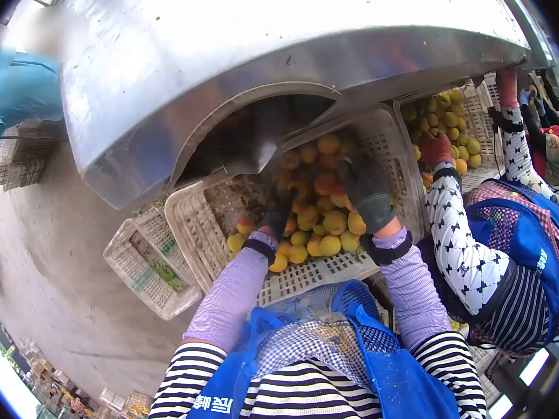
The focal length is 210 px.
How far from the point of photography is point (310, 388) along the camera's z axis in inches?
6.37

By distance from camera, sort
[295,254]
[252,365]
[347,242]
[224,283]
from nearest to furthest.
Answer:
[252,365] → [224,283] → [347,242] → [295,254]

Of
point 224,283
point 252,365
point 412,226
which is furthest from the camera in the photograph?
point 412,226

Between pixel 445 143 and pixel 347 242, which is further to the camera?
pixel 347 242

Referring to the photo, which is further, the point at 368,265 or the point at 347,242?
the point at 347,242

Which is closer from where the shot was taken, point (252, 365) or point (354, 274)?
point (252, 365)

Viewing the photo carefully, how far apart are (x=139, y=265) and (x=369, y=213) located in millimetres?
1328

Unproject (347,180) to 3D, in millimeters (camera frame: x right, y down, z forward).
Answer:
(118, -49, 355)

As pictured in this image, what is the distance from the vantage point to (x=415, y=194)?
1.404 feet

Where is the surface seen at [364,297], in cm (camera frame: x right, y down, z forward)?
(18.3, 18.7, 40.5)

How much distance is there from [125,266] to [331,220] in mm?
1165

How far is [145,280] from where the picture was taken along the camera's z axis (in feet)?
3.478

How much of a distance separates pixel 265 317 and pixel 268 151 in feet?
0.926

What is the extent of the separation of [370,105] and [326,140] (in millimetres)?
207

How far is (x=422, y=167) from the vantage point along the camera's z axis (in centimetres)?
46.8

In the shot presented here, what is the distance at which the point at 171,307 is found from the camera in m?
1.089

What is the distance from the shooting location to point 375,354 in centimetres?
20.1

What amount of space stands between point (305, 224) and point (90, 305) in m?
2.678

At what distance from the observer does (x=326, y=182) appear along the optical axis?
58.6 centimetres

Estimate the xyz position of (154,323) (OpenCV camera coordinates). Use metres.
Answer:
(-1.036, 0.962, 1.382)

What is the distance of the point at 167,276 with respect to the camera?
1.198m

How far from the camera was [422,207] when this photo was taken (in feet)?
1.440

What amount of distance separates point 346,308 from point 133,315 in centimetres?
198.4
